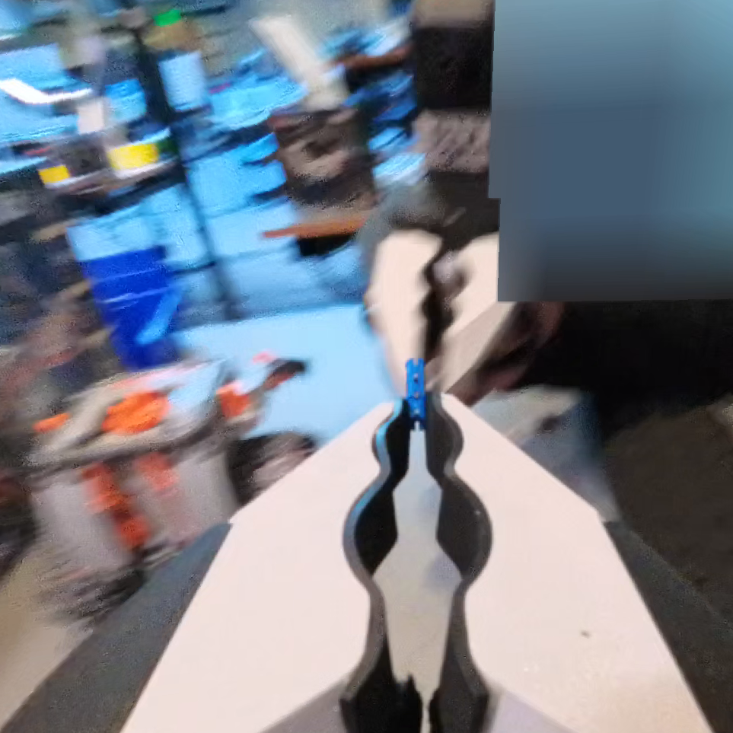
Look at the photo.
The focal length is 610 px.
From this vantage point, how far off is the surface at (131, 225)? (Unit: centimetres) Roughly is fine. approx. 410 centimetres
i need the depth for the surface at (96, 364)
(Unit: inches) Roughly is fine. approx. 22 inches
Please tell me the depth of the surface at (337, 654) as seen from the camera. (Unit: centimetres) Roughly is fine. approx. 7 centimetres
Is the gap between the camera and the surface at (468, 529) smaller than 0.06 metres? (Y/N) N
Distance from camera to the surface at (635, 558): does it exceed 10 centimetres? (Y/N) N
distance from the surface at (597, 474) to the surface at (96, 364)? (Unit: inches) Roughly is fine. approx. 17 inches
